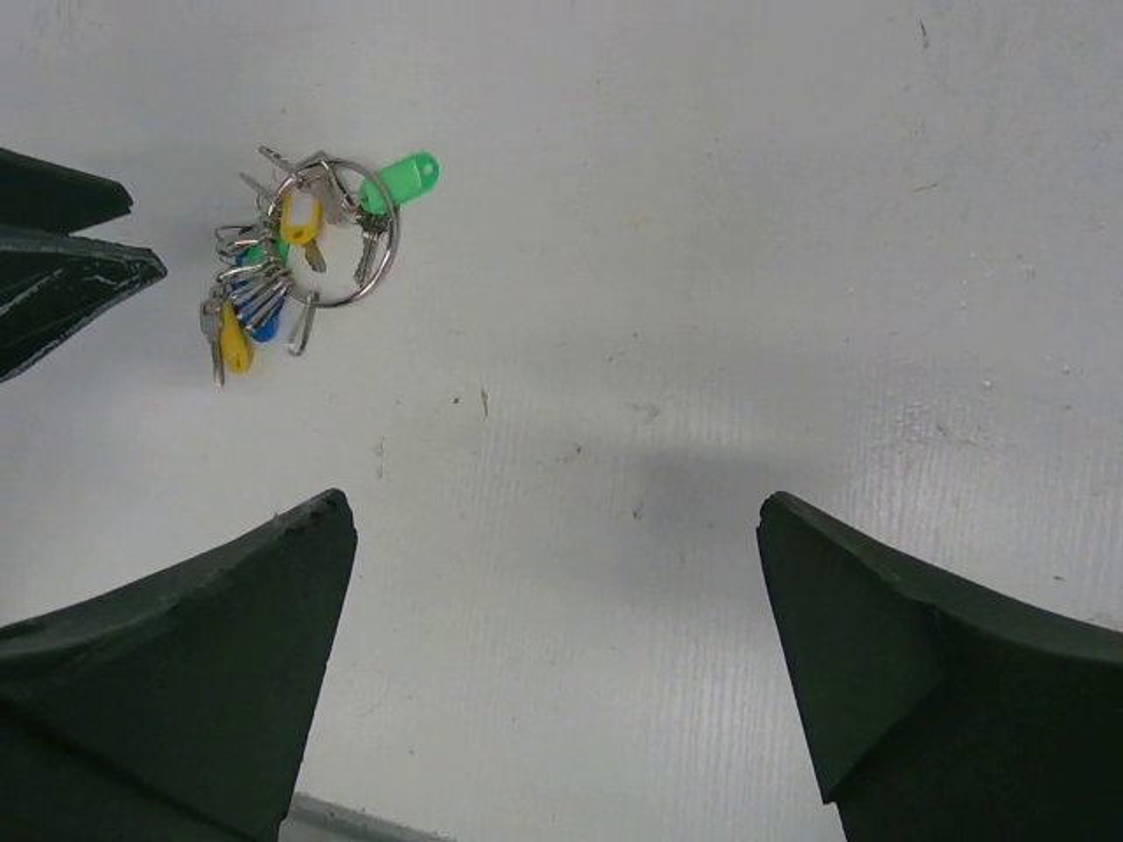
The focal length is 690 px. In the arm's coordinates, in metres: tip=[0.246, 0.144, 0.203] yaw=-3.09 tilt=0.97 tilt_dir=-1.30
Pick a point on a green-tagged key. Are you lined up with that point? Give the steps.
Green-tagged key: at (407, 179)
Going straight down, the gripper lands at: (679, 483)
Error right in the picture ≈ -0.147 m
Error up in the picture ≈ 0.165 m
Picture right, in the arm's axes = (cos(yaw), sin(yaw)) = (cos(-3.09), sin(-3.09)) = (-0.999, -0.052)
Picture up, in the arm's axes = (-sin(yaw), cos(yaw)) = (0.052, -0.999)
Move = error right × picture right + error up × picture up = -0.147 × (-0.999, -0.052) + 0.165 × (0.052, -0.999) = (0.155, -0.157) m
New position = tip + move = (0.246, 0.144) + (0.155, -0.157) = (0.401, -0.013) m
Distance to move = √(0.155² + (-0.157)²) = 0.221 m
Lined up (within 0.02 m)? 0.221 ≥ 0.02, so no
